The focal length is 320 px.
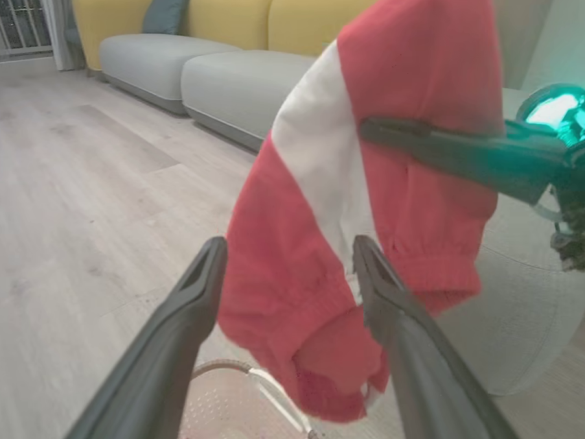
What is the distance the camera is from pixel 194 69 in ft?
5.25

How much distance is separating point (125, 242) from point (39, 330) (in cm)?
31.5

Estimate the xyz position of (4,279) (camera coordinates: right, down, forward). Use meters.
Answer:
(-0.754, 0.157, 0.812)

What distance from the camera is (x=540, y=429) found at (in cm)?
54.3

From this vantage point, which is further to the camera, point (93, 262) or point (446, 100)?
point (93, 262)

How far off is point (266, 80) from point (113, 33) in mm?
2160

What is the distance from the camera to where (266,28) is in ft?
6.48

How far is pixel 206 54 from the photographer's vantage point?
1718mm

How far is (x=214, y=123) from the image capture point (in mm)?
1613

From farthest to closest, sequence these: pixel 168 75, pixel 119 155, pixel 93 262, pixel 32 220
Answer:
pixel 168 75, pixel 119 155, pixel 32 220, pixel 93 262

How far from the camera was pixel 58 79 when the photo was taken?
2.85 m

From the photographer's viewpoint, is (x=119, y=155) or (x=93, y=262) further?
(x=119, y=155)

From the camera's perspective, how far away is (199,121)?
1.75 m

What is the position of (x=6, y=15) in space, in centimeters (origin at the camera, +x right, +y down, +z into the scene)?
(-296.1, -210.9, 303.4)

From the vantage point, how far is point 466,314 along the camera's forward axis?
0.45m

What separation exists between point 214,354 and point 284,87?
0.94m

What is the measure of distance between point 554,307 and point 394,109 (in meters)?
0.43

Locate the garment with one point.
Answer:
(405, 62)
